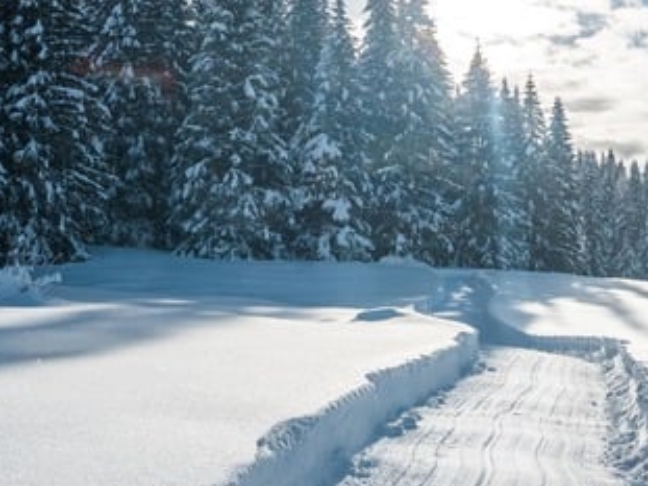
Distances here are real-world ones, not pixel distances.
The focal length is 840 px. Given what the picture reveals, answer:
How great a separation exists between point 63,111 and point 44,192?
3.71 m

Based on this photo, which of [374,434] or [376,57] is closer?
[374,434]

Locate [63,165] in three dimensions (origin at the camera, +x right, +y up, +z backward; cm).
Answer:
(-921, 270, -2978)

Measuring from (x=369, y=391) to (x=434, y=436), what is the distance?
82 cm

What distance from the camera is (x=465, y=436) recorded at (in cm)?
871

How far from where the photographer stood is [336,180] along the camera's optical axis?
3616 centimetres

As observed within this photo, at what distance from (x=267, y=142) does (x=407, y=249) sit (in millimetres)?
9428

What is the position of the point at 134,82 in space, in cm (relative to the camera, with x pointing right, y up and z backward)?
(-799, 673, -3570)

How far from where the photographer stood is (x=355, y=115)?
3892cm

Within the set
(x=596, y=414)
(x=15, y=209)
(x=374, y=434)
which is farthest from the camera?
(x=15, y=209)

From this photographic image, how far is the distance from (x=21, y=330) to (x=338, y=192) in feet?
87.9

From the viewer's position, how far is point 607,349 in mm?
16543

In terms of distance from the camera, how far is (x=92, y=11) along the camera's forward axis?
1493 inches

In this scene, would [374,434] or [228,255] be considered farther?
[228,255]

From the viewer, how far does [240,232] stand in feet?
110

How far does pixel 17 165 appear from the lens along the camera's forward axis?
2689 cm

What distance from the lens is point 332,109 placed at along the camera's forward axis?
37322 millimetres

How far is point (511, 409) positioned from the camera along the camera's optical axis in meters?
10.3

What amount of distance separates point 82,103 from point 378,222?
15.5m

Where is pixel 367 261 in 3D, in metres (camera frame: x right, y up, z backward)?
(1.90, -0.84, -36.16)

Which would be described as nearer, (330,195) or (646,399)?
(646,399)

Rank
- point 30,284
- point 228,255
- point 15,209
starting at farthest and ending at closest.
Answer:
point 228,255 → point 15,209 → point 30,284

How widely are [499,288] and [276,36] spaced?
1623 cm
